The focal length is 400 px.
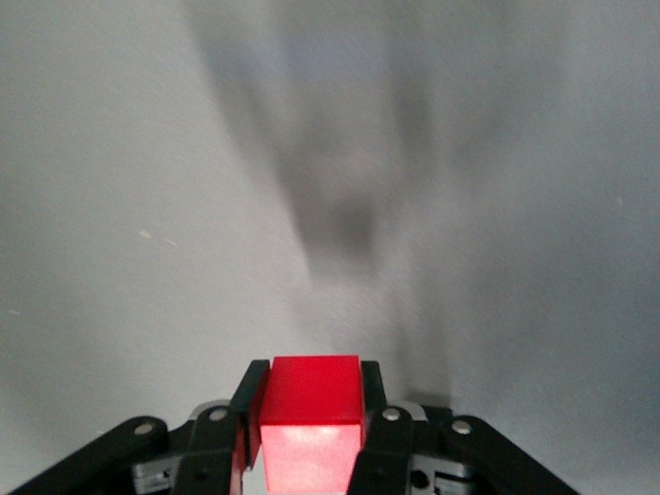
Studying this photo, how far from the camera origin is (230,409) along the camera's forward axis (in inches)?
4.83

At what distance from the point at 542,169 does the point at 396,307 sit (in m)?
0.097

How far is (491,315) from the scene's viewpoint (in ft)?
0.709

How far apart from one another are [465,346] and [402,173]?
0.113 meters

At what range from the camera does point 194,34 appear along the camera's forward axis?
0.150 meters

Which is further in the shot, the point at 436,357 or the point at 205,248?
the point at 436,357

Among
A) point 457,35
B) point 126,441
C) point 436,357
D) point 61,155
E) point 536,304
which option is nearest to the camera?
point 126,441

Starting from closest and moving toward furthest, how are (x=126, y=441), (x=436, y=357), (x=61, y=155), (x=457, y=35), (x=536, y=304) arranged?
(x=126, y=441)
(x=457, y=35)
(x=61, y=155)
(x=536, y=304)
(x=436, y=357)

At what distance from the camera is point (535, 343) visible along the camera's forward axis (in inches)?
8.84

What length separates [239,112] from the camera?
6.46 inches

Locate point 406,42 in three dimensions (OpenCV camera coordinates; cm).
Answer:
(2.9, -7.7, 14.9)

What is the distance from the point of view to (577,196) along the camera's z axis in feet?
0.585

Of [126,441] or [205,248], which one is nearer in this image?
[126,441]

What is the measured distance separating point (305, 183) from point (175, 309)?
4.18 inches

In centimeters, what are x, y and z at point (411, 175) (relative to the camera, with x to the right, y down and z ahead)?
(3.6, -3.2, 17.6)

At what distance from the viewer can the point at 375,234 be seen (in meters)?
0.192

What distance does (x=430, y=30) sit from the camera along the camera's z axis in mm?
146

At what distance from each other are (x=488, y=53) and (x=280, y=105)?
82 mm

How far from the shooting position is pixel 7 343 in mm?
239

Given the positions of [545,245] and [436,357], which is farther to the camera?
[436,357]

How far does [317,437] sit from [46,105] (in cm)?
17.0

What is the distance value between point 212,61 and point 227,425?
5.14 inches

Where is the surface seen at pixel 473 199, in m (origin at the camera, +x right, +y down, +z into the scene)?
(0.065, -0.022, 0.182)
